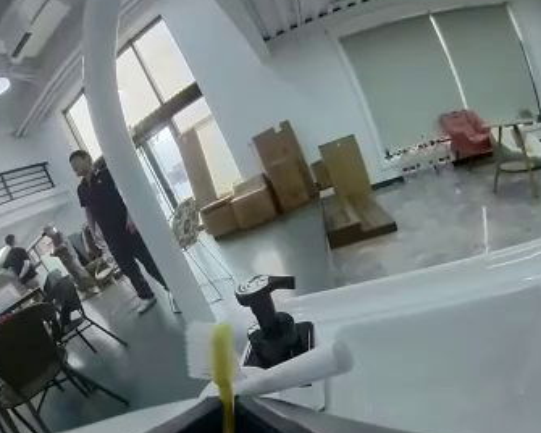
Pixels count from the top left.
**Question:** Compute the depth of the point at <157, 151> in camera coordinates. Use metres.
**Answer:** 4.508

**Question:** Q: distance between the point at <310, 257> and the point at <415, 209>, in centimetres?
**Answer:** 153.7

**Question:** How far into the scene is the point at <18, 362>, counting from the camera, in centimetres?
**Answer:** 48.8

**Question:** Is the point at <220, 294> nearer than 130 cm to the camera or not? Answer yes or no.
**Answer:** no

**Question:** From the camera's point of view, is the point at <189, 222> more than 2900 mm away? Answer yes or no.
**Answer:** no

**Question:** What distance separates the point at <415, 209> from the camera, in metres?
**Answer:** 2.780

